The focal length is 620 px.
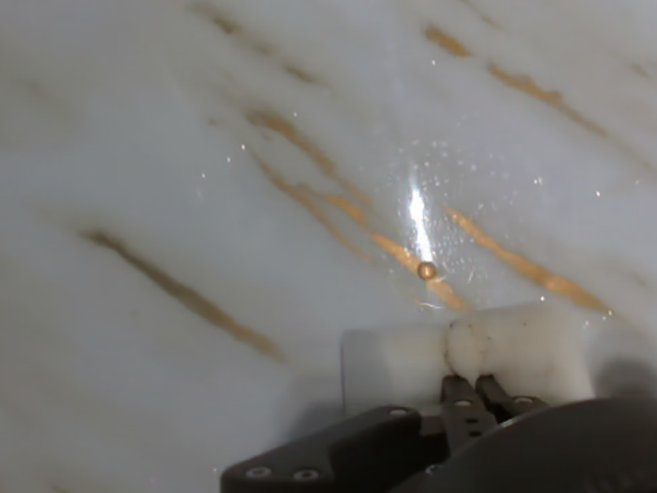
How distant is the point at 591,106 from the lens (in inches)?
9.25

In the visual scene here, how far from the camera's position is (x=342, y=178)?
0.789 feet

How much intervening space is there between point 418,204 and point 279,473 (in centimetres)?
14.8

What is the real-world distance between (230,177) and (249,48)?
0.172ft

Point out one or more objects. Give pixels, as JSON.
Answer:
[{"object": "sponge", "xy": [470, 348]}]

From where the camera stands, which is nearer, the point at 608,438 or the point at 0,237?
the point at 608,438

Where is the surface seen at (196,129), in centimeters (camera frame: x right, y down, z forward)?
(-5.2, -4.6, 24.8)

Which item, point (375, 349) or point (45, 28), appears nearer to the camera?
point (375, 349)

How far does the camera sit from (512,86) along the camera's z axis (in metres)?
0.24

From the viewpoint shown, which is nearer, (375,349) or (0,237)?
(375,349)

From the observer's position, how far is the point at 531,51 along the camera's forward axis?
0.24m

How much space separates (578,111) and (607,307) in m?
0.08

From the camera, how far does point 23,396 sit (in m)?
0.24

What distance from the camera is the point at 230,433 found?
0.765 feet

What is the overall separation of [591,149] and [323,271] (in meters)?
0.11

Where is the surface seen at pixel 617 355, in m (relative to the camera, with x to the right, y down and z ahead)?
(0.107, 0.040, 0.224)

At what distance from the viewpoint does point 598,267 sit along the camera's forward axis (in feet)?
0.75

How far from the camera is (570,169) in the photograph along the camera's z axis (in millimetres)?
233
